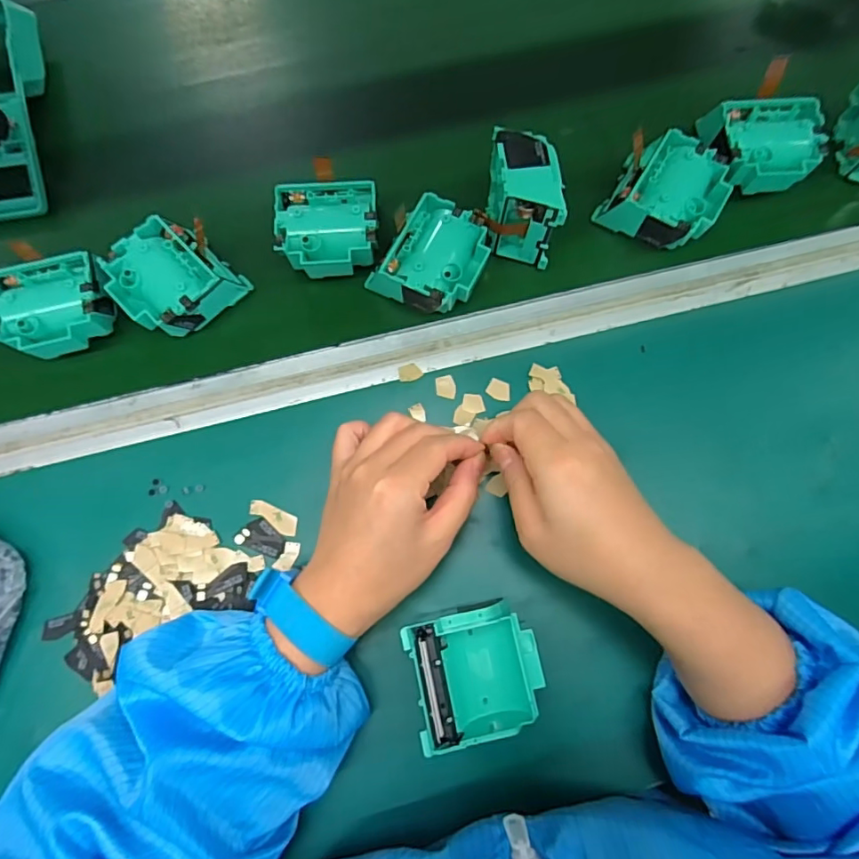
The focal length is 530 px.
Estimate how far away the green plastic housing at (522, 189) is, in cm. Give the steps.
Edges: (533, 133), (523, 263)
Physical size: about 9.6 cm
Size in pixels = sqrt((533 - 523)^2 + (263 - 133)^2) = 130 px
Distance from the camera = focal length * physical size / size in pixels = 530 * 9.6 / 130 = 39.1 cm
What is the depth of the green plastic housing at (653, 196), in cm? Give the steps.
Edges: (694, 137), (631, 238)
Physical size: about 9.1 cm
Size in pixels = sqrt((694 - 631)^2 + (238 - 137)^2) = 119 px
Distance from the camera = focal length * physical size / size in pixels = 530 * 9.1 / 119 = 40.5 cm
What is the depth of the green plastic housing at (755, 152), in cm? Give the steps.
Edges: (697, 138), (828, 138)
Physical size: about 10.3 cm
Size in pixels = 828 - 697 = 131 px
Distance from the camera = focal length * physical size / size in pixels = 530 * 10.3 / 131 = 41.7 cm
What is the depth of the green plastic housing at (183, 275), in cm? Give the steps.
Edges: (124, 237), (210, 323)
Physical size: about 9.1 cm
Size in pixels = sqrt((210 - 124)^2 + (323 - 237)^2) = 122 px
Distance from the camera = focal length * physical size / size in pixels = 530 * 9.1 / 122 = 39.5 cm
